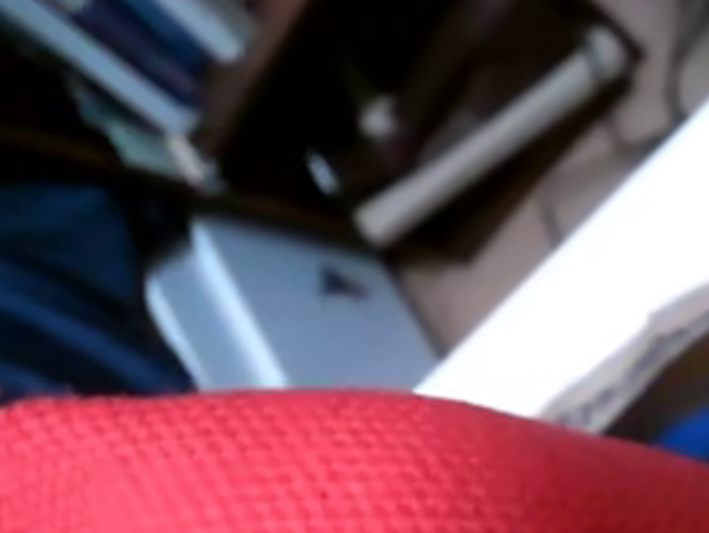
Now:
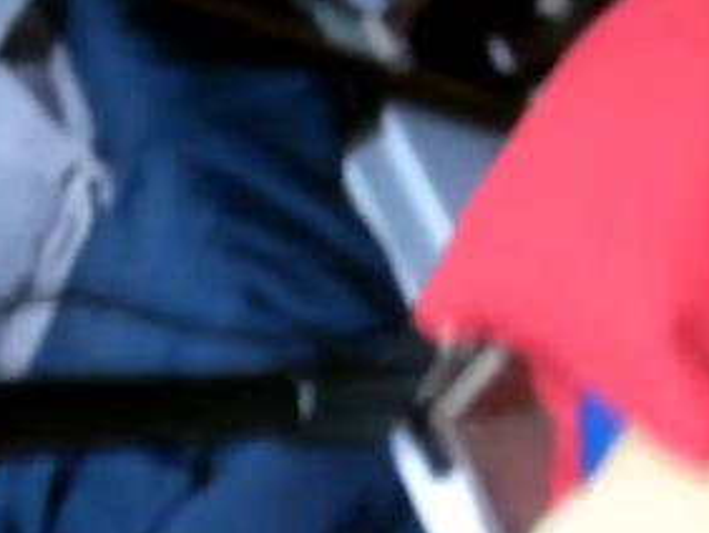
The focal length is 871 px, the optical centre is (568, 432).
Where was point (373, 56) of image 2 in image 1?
[178, 178]
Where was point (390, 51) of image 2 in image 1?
[198, 173]
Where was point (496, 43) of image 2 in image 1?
[316, 161]
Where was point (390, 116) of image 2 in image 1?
[201, 233]
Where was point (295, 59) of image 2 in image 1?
[85, 176]
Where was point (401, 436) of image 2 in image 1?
out of view
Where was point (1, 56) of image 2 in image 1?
out of view
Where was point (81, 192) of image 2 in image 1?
out of view
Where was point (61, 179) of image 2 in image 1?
out of view
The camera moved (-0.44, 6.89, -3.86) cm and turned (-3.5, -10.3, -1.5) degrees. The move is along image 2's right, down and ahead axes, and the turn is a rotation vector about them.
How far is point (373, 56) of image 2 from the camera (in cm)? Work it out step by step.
In image 1: (178, 178)
Lens distortion: small
With the camera's turn undone = (178, 178) rotated by (3.5, 10.3, 1.5) degrees = (355, 129)
Parallax in y = 129 - 56 = 73 px
Pixels from centre = 129 - 432 = -303 px
Depth = (focal length * move down - pixels from centre * move ahead) / parallax = (871 * 6.89 - (-303) * (-3.86)) / 73 = (6001.19 - 1169.58) / 73 = 4831.61 / 73 = 66.2 cm
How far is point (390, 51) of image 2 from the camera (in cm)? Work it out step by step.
In image 1: (198, 173)
Lens distortion: small
With the camera's turn undone = (198, 173) rotated by (3.5, 10.3, 1.5) degrees = (373, 123)
Parallax in y = 123 - 51 = 72 px
Pixels from centre = 123 - 432 = -309 px
Depth = (focal length * move down - pixels from centre * move ahead) / parallax = (871 * 6.89 - (-309) * (-3.86)) / 72 = (6001.19 - 1192.74) / 72 = 4808.45 / 72 = 66.8 cm
